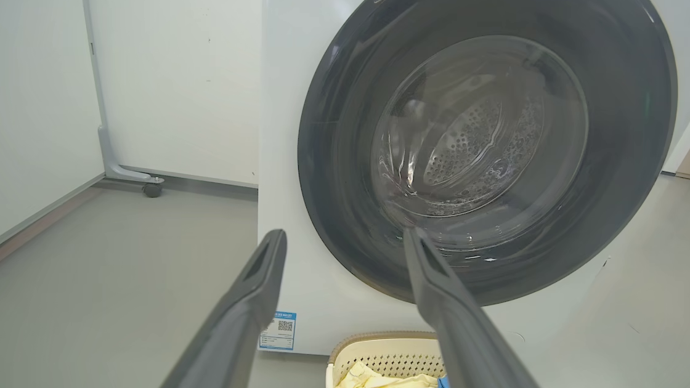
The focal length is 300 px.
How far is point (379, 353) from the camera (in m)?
0.471
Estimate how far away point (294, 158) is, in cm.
36.4
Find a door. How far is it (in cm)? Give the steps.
Position in the image: (622, 171)
Edges: (298, 136), (671, 136)
Size in pixels = 671 - 298 = 373 px
Real size ≈ 39.6 cm
Depth = focal length * real size / size in pixels = 300 * 39.6 / 373 = 31.8 cm
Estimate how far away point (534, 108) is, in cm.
36.6
